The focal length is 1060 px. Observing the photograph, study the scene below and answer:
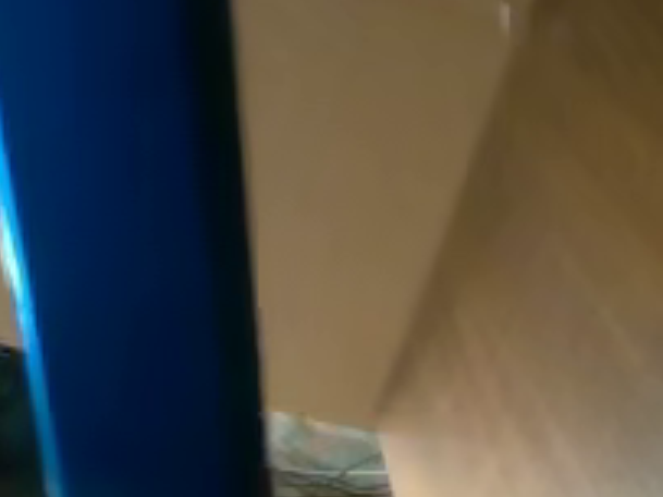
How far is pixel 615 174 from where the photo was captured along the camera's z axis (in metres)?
0.639

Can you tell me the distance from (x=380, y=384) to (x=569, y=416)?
39.2 centimetres

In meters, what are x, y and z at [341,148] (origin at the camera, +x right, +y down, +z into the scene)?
(0.007, -0.085, 0.915)

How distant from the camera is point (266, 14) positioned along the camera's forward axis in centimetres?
86.9

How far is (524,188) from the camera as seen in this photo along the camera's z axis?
30.46 inches

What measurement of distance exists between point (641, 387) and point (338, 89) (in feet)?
1.407

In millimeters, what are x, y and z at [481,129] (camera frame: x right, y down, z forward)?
(123, -99, 896)

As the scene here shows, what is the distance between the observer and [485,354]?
76.5 centimetres

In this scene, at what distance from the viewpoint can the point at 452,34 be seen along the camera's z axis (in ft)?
2.889

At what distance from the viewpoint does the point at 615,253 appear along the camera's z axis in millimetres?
614

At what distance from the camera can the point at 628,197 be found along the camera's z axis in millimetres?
613

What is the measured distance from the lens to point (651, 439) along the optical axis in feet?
1.733

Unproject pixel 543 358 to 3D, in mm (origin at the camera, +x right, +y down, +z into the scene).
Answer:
(131, 68, 672)

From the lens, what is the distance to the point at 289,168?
0.920 m
